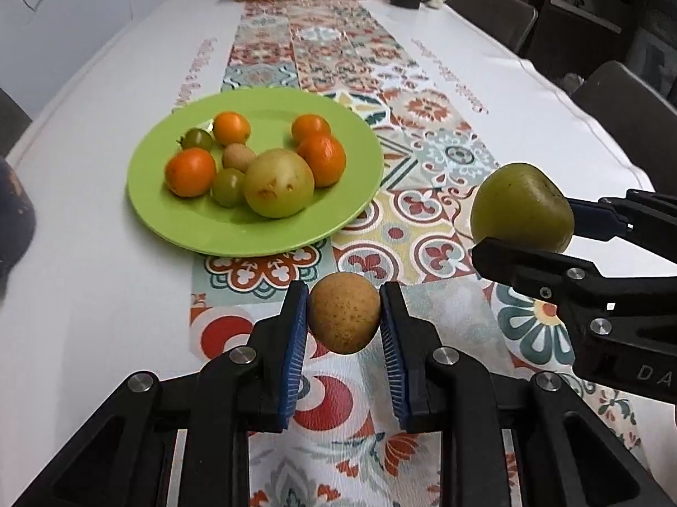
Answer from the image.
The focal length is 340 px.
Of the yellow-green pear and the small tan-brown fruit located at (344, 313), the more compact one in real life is the small tan-brown fruit.
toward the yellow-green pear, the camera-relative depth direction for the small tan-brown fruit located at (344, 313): farther
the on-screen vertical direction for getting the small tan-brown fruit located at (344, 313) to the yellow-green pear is up
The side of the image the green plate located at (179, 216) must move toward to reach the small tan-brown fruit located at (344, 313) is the right.
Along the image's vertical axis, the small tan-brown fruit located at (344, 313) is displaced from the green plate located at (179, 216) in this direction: down.
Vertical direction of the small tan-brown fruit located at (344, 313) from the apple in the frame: down
